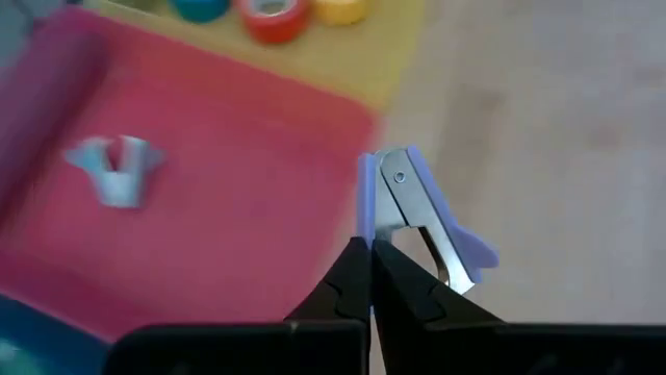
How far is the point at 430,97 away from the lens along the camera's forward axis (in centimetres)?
29.9

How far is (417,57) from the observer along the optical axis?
31.1cm

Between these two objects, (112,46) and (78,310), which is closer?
(78,310)

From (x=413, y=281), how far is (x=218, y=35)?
0.32 metres

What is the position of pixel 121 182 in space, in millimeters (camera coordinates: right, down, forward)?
(-164, -7, 256)

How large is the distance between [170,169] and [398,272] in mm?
251

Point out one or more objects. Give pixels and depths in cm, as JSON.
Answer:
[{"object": "lavender staple remover", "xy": [417, 208], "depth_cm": 11.2}]

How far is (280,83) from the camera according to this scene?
230 mm

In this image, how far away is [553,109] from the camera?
0.966 ft

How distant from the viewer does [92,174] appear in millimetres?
254

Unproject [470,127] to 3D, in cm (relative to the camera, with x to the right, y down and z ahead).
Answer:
(11.7, -5.5, 28.9)

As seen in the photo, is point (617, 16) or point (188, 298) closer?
point (188, 298)

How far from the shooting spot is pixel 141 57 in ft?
0.89

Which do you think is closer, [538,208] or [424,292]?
[424,292]

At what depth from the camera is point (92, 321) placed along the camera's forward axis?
24.0cm

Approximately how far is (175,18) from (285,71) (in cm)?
17.4

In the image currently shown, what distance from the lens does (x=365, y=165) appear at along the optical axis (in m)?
0.11

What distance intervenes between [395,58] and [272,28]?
11.4cm
